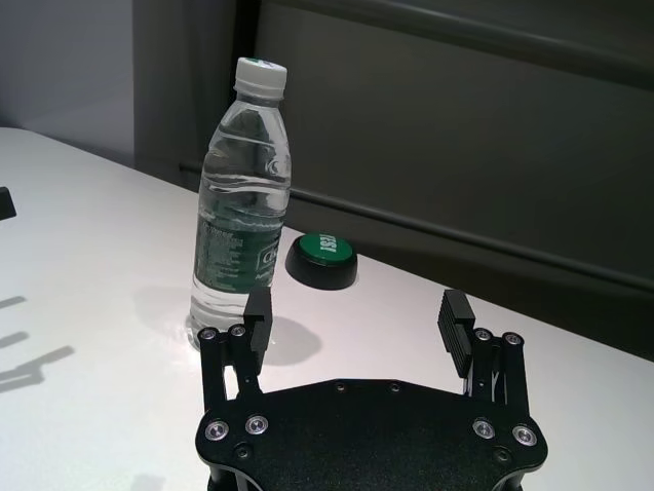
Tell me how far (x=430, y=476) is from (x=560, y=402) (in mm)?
353

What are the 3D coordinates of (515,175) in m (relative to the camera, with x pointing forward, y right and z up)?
(0.905, 0.425, 0.158)

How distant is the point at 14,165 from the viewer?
0.57 metres

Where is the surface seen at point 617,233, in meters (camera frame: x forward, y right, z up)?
(0.906, 0.660, 0.027)

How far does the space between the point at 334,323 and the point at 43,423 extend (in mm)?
244

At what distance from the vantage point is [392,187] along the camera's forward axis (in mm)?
981

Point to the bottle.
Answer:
[239,226]

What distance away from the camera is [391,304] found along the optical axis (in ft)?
1.51

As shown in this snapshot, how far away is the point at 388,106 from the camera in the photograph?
2.967 ft

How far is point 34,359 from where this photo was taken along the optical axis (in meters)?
0.29

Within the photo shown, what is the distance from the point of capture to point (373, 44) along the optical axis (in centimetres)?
85.8

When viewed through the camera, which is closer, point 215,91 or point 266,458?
point 266,458

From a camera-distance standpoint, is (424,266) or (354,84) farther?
(424,266)

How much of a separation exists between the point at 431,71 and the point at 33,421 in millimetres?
871

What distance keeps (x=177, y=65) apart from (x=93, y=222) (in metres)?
0.38

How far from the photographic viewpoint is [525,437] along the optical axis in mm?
101

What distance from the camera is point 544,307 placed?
102.0 cm

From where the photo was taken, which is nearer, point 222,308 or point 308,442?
point 308,442
